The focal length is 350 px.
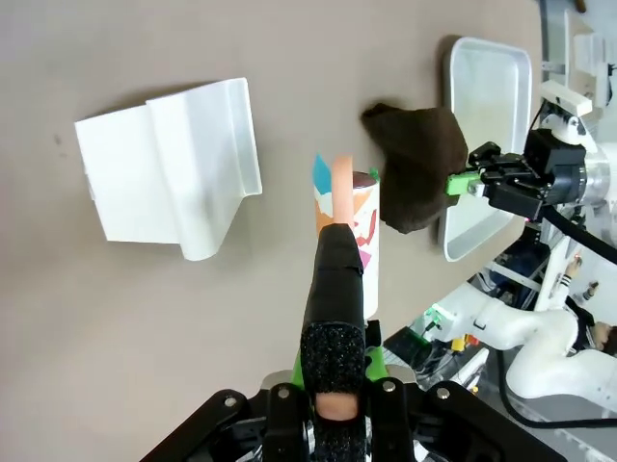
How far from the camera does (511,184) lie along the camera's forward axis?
335 mm

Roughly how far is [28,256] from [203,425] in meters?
0.252

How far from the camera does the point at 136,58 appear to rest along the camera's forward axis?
22.7 cm

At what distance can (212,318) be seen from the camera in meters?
0.358

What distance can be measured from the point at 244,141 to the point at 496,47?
46.3cm

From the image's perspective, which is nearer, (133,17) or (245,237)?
(133,17)

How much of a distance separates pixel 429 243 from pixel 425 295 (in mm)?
112

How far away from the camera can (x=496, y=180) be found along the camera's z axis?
13.24 inches

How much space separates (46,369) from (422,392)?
0.347 m

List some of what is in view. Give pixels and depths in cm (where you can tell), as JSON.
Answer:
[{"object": "stand", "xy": [173, 164], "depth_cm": 19.7}, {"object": "roller", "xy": [359, 236]}]

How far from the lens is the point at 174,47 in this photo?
0.791ft

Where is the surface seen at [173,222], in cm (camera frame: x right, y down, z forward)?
(-9.4, -0.9, 23.1)

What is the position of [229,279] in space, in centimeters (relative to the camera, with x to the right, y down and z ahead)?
(-8.1, 4.5, 35.5)

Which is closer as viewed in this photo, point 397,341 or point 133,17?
point 133,17

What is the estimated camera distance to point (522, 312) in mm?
774

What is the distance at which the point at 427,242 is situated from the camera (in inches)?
21.46

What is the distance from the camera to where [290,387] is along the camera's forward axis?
99 mm

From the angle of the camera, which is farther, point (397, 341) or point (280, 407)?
point (397, 341)
